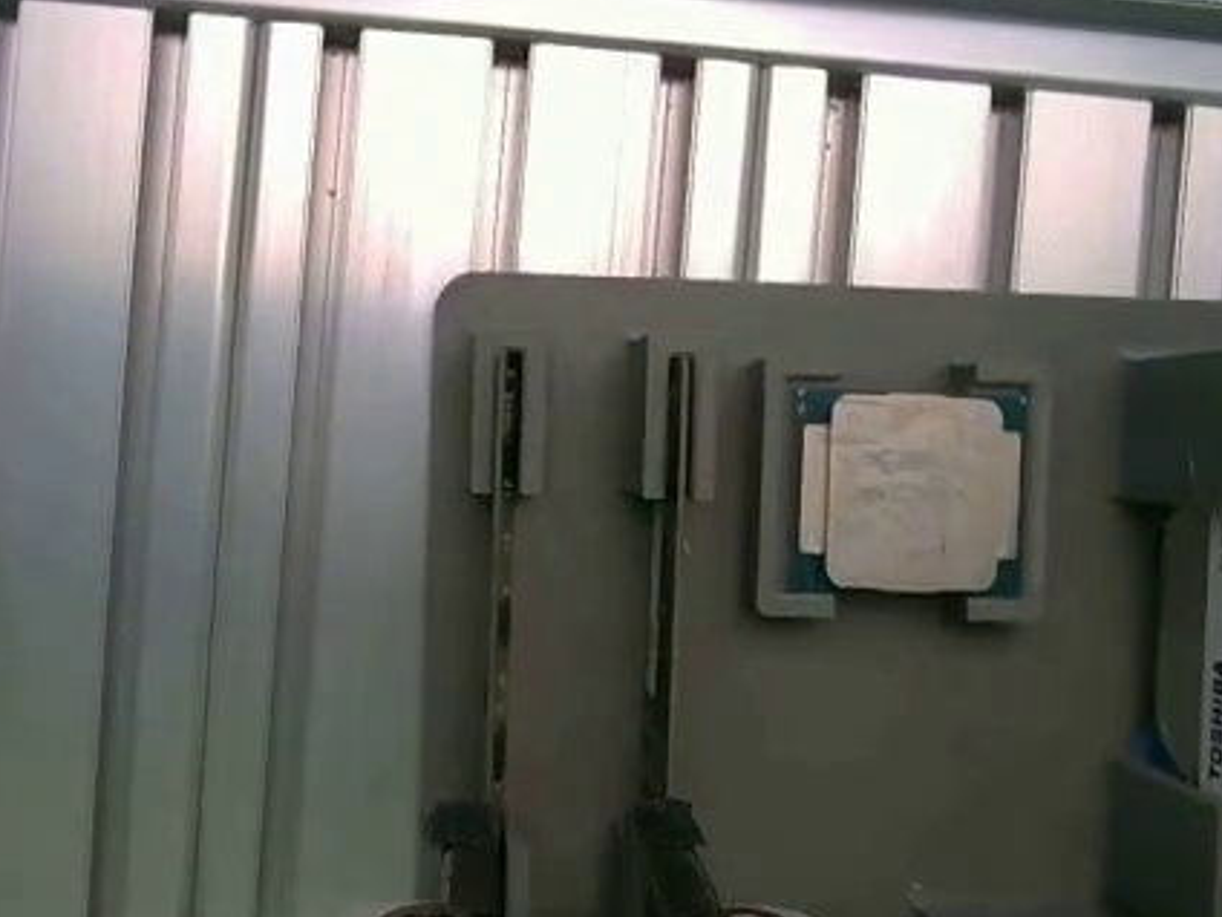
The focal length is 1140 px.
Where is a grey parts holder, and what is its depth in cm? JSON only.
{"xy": [883, 748], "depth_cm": 26.1}
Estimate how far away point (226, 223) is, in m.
0.265
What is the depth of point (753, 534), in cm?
25.7
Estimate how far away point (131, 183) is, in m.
0.264
